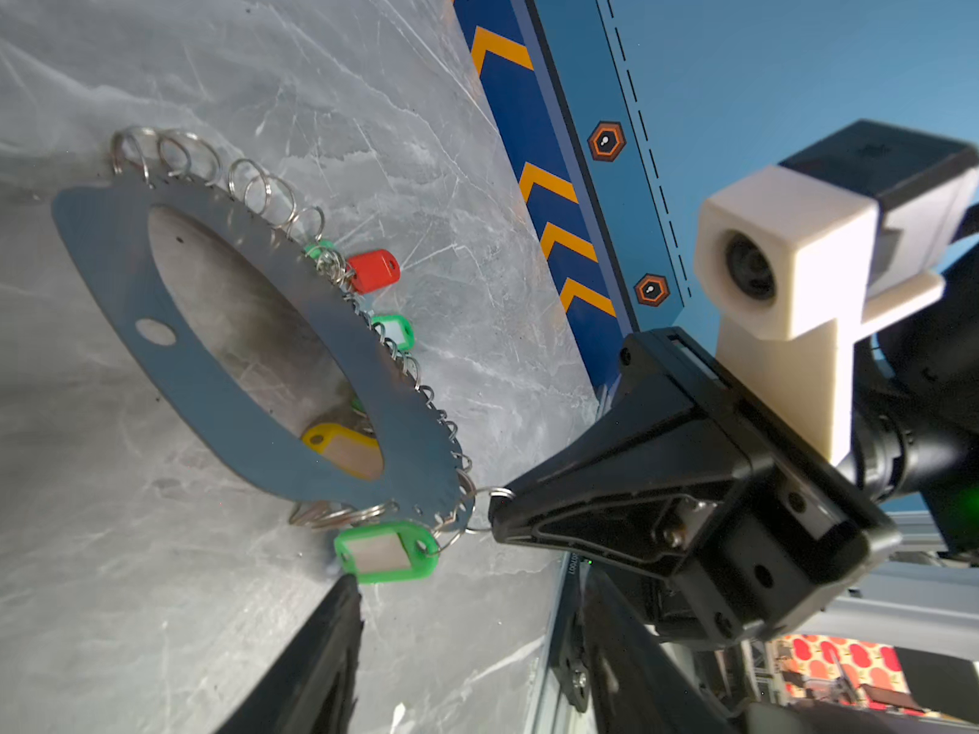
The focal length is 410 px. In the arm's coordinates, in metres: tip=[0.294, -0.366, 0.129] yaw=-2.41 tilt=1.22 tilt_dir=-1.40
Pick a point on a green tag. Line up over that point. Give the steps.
Green tag: pixel (396, 325)
Where the gripper would land: (212, 591)
Error right in the picture ≈ 0.065 m
Error up in the picture ≈ 0.131 m
Picture right, in the arm's axes = (cos(yaw), sin(yaw)) = (cos(-2.41), sin(-2.41)) = (-0.744, -0.668)
Picture up, in the arm's axes = (-sin(yaw), cos(yaw)) = (0.668, -0.744)
Move = error right × picture right + error up × picture up = 0.065 × (-0.744, -0.668) + 0.131 × (0.668, -0.744) = (0.039, -0.141) m
New position = tip + move = (0.294, -0.366) + (0.039, -0.141) = (0.333, -0.507) m
Distance to move = √(0.039² + (-0.141)²) = 0.146 m
Already lined up (within 0.02 m)? 0.146 ≥ 0.02, so no
